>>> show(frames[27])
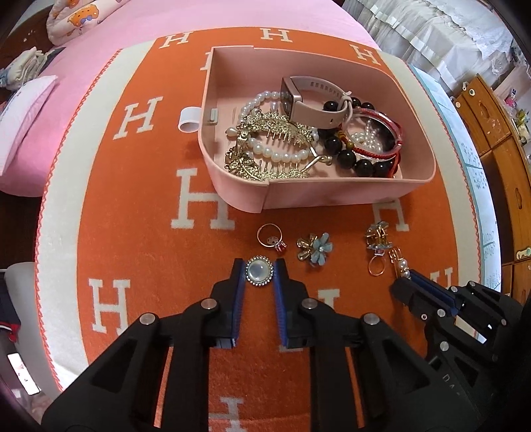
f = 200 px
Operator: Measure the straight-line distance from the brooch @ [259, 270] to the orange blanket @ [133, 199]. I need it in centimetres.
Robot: 10.8 centimeters.
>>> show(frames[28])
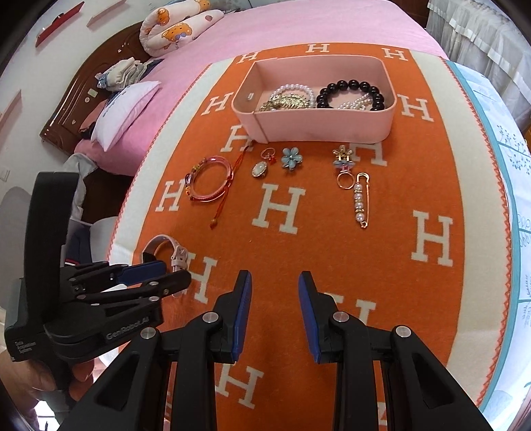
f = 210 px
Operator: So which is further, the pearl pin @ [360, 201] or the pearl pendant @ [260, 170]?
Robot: The pearl pendant.
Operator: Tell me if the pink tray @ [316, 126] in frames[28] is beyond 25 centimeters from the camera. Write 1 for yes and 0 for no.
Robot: 0
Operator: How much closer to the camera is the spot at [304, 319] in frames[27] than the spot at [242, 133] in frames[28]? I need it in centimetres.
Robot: 18.2 centimeters.
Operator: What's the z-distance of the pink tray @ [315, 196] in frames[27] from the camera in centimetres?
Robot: 12.2 centimeters.
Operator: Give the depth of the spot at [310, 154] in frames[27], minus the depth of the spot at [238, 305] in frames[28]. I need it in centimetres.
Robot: 6.2 centimeters.
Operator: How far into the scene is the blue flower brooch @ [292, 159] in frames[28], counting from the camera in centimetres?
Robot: 19.9 centimeters.
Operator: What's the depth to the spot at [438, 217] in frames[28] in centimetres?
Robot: 14.1 centimeters.
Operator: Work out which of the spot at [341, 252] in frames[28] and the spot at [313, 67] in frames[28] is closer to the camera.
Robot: The spot at [341, 252] in frames[28].
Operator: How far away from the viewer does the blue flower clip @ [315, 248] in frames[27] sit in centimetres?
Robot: 12.1 centimeters.
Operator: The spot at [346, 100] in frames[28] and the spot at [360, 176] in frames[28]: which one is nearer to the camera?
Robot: The spot at [360, 176] in frames[28].
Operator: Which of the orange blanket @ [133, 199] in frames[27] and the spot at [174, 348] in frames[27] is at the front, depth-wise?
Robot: The spot at [174, 348] in frames[27].
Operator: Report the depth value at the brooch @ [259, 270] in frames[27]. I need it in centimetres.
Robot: 12.7 centimeters.
